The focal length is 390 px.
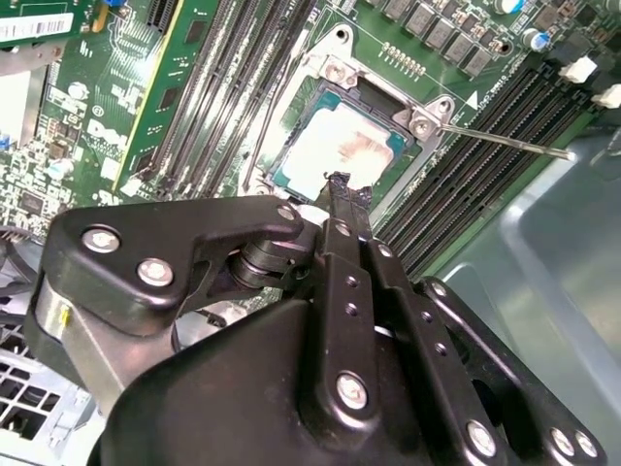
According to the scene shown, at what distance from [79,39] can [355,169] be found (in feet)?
0.445

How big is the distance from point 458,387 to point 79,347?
71 mm

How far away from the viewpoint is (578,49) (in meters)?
0.148

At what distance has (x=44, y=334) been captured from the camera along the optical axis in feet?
0.245

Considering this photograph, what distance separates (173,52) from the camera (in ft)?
0.468

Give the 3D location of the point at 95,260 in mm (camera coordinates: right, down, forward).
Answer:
(-36, 5, 65)

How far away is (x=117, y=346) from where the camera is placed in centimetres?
6.6

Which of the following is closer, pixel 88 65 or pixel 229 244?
pixel 229 244

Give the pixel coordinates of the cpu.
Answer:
[351, 148]

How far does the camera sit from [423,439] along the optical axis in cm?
7.0

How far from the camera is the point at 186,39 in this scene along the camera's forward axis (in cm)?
14.5

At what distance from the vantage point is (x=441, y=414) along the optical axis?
0.068 metres

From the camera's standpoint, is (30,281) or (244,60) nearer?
(244,60)

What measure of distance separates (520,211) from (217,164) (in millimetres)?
157

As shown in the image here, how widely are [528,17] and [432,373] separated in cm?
15.3

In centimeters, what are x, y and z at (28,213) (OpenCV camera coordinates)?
(-16.1, -1.0, 21.9)

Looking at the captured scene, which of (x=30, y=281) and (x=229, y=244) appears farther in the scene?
(x=30, y=281)

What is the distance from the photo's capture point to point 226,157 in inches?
7.55
